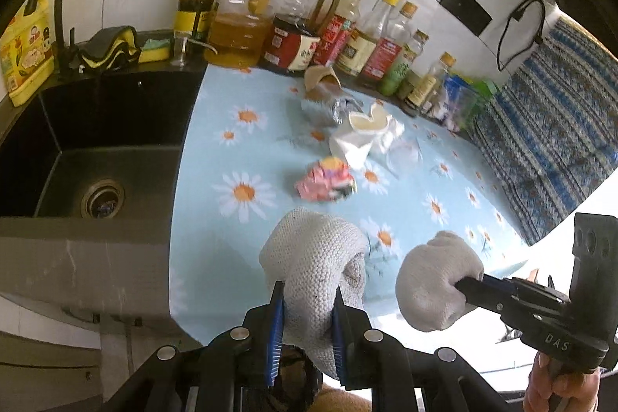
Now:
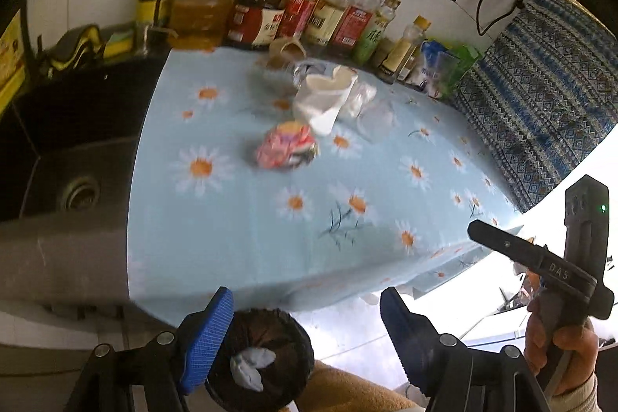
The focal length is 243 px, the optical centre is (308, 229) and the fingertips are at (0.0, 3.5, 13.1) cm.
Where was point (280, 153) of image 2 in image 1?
[322, 187]
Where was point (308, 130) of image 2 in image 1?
[348, 167]
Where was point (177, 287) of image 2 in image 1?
[219, 307]
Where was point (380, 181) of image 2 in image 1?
[404, 216]
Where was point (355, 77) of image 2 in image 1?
[390, 117]
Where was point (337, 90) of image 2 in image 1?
[375, 130]
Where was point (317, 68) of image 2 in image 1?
[356, 105]
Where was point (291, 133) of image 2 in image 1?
[333, 169]
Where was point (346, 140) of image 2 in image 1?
[375, 174]
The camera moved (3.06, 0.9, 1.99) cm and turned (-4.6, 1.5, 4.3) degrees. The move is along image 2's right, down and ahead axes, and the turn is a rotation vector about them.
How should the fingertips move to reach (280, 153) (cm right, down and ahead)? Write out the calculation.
Same point in image 1: (322, 187)
Lens distortion: small
Without the rotation = (322, 187) rotated by (4.6, -1.5, -4.3) degrees = (312, 166)
Parallax in x = 312 - 280 = 32 px
Pixels from centre = 312 - 308 = 4 px
Depth = (focal length * move right - pixels from centre * move ahead) / parallax = (243 * 3.06 - 4 * 1.99) / 32 = (743.58 - 7.96) / 32 = 735.62 / 32 = 23.0 cm
Right of the camera: about -2.8 cm
Down from the camera: about -7.4 cm
Offset = (right, down, depth) - fingertips = (-2.8, -7.4, 23.0) - (0.0, 3.5, 13.1) = (-2.8, -10.9, 9.9) cm
Is that point where the fingertips would close? no
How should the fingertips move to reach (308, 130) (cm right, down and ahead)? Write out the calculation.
Same point in image 1: (348, 167)
Lens distortion: small
Without the rotation = (348, 167) rotated by (4.6, -1.5, -4.3) degrees = (337, 143)
Parallax in x = 337 - 308 = 29 px
Pixels from centre = 337 - 308 = 29 px
Depth = (focal length * move right - pixels from centre * move ahead) / parallax = (243 * 3.06 - 29 * 1.99) / 29 = (743.58 - 57.71) / 29 = 685.87 / 29 = 23.7 cm
Right of the camera: about 0.0 cm
Down from the camera: about -10.2 cm
Offset = (right, down, depth) - fingertips = (0.0, -10.2, 23.7) - (0.0, 3.5, 13.1) = (0.0, -13.7, 10.6) cm
Is that point where the fingertips would close? no
